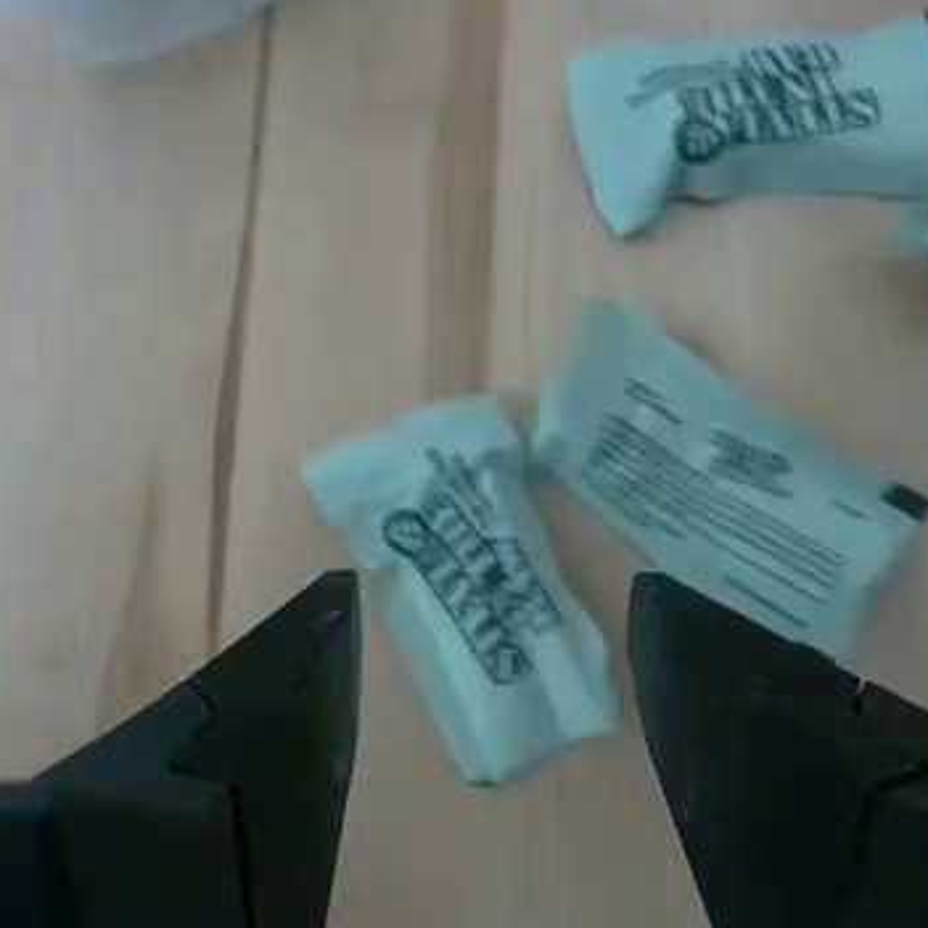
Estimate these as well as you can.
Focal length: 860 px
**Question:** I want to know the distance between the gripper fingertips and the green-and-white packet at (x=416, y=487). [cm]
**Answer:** 3 cm

